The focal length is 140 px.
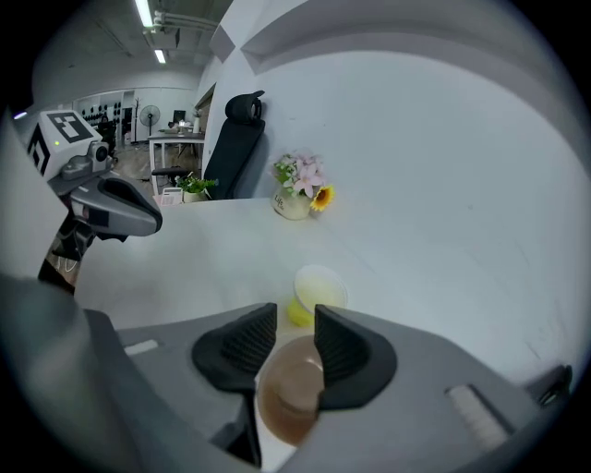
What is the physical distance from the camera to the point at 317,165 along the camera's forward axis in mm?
333

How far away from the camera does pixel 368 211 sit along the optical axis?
33.7 centimetres

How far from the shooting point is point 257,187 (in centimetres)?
73.9

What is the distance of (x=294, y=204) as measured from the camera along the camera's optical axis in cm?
38.6

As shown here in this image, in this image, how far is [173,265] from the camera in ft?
0.635

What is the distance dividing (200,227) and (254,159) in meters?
0.608

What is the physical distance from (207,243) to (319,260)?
0.245m

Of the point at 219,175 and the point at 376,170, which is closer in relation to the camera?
the point at 376,170

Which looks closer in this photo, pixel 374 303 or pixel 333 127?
pixel 374 303

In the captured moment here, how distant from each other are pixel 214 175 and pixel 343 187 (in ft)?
2.399

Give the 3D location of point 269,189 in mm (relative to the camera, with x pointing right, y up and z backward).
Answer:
(-136, 227, -657)

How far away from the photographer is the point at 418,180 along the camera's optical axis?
234 millimetres

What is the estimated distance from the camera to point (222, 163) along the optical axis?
2.181ft

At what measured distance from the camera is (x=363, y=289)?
0.941 feet

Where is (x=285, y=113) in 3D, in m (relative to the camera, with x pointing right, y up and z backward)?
(-0.047, 0.523, -0.479)

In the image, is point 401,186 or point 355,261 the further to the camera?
point 355,261

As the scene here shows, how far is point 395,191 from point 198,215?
0.479 m

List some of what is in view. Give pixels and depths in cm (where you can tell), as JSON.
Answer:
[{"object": "small brown bowl", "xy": [290, 398]}, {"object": "yellow paper cup", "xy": [317, 290], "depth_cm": 16.8}]
